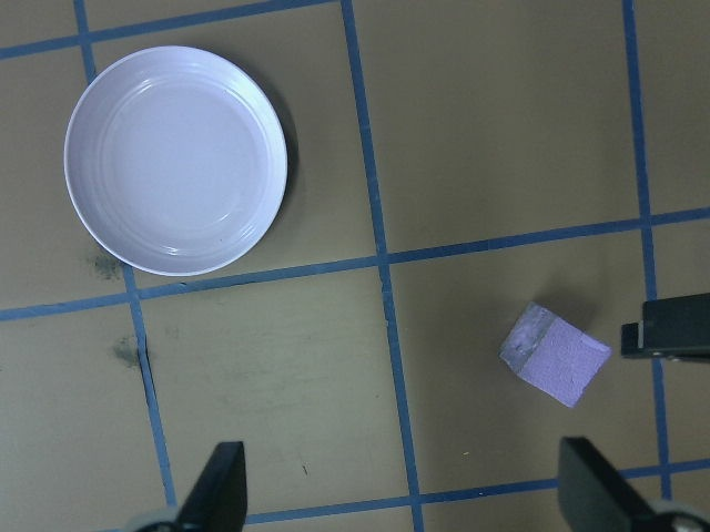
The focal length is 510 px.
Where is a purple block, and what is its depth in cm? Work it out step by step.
Location: (548, 354)
Edge pixels: (512, 330), (592, 379)
Size in the image = sqrt((592 - 512)^2 + (379 - 330)^2) = 94 px
True size ≈ 7.8 cm
Distance = focal length * true size / size in the image = 510 * 7.8 / 94 = 42.3 cm
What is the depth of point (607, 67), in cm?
45.1
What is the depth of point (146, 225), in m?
0.475
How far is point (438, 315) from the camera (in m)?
0.480
